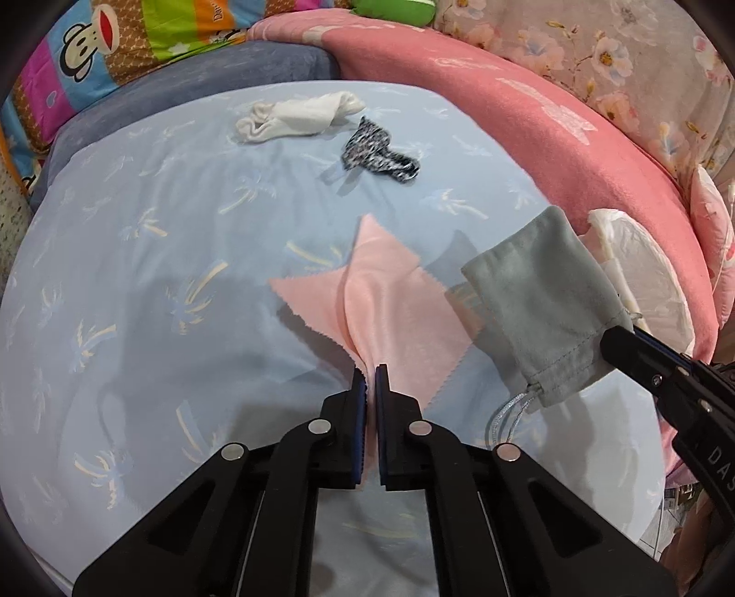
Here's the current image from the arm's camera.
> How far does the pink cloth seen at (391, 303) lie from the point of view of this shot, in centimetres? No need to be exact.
16
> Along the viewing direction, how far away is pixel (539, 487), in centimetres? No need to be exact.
5
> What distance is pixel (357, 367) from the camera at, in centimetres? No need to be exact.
13
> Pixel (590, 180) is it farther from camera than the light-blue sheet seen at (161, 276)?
Yes.
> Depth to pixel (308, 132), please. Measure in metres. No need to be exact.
0.23
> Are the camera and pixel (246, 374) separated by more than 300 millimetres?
No.
